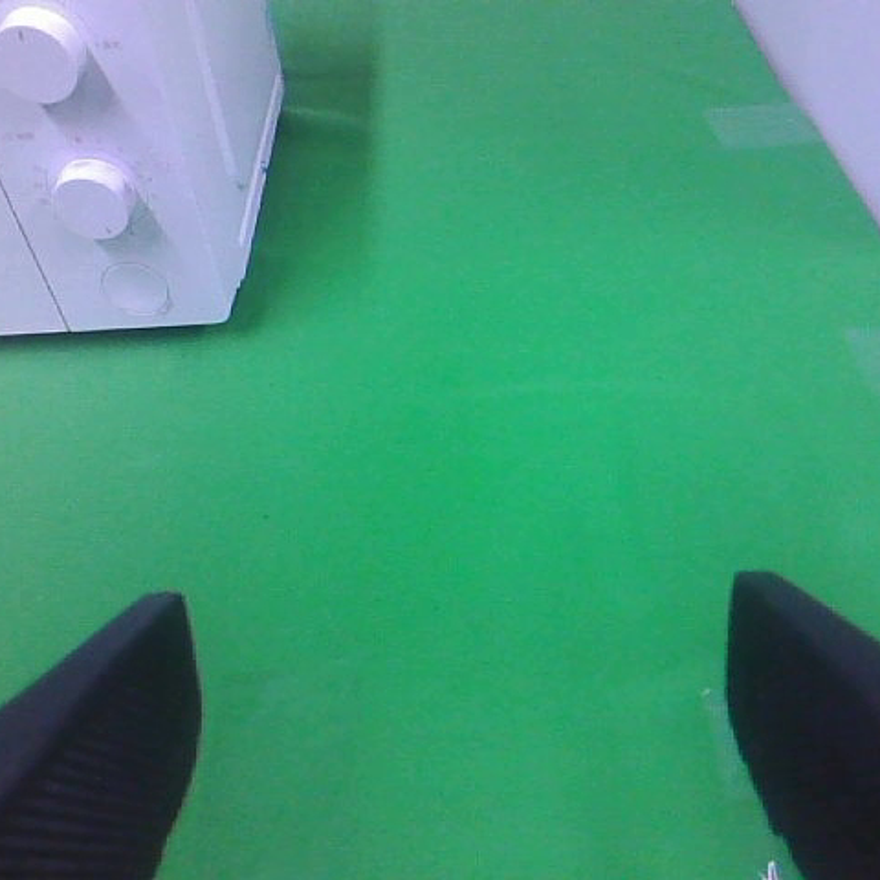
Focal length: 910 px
<question>Give me the range from the camera to the round flush button at (134, 285).
a) 12 inches
b) 33 inches
c) 20 inches
d) 7 inches</question>
<answer>c</answer>
<question>Planning a pinch grasp: is the round flush button at (134, 285) narrower than the 3 inches finger gap?
a) Yes
b) No</question>
<answer>a</answer>
